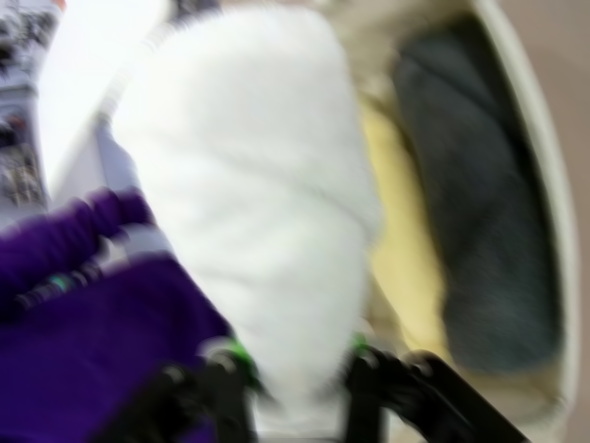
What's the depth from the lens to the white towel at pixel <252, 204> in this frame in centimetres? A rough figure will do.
Around 8 cm
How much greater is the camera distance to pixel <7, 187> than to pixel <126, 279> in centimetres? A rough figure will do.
Around 284 cm
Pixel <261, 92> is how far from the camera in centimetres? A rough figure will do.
Around 7 cm
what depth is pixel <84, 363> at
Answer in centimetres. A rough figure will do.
Around 34 cm
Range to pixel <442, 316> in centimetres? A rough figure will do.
Around 19 cm
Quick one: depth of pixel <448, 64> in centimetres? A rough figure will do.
Around 17 cm
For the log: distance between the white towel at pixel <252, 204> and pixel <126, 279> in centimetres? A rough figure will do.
Around 45 cm
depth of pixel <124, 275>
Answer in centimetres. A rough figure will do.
Around 46 cm
